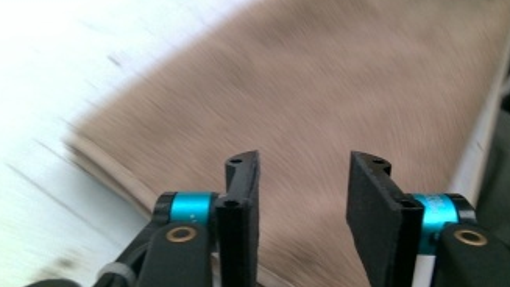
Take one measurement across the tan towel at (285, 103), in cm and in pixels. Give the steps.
Actual size ≈ 20.0 cm
Opposite edges: (176, 53), (450, 179)
Apparent size = √((450 − 176)² + (179 − 53)²) = 302 px
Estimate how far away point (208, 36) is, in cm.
24.8
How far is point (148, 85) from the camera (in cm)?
20.7
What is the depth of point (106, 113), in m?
0.192
